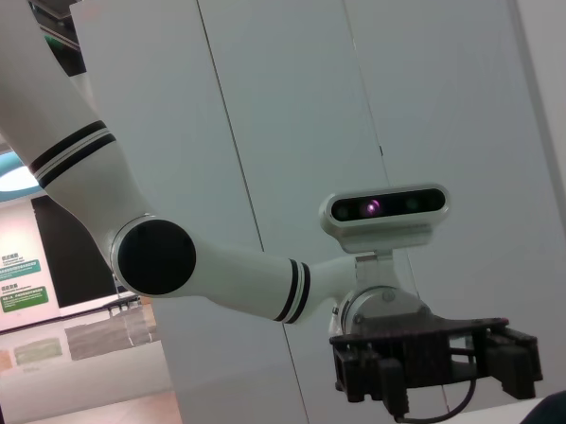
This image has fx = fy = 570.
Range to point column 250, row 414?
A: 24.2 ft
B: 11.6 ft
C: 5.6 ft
C

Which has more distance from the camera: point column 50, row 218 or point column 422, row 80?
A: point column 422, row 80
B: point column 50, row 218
B

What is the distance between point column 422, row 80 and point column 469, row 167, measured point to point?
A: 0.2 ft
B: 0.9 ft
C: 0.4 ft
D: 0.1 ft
B

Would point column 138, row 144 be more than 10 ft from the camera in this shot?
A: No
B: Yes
A

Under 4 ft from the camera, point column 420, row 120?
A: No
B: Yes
A

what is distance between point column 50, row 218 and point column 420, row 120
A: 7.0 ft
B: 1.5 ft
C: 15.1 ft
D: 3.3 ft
C

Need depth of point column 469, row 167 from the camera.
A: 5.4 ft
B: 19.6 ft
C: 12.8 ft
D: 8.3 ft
A

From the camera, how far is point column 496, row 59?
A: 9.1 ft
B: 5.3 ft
B

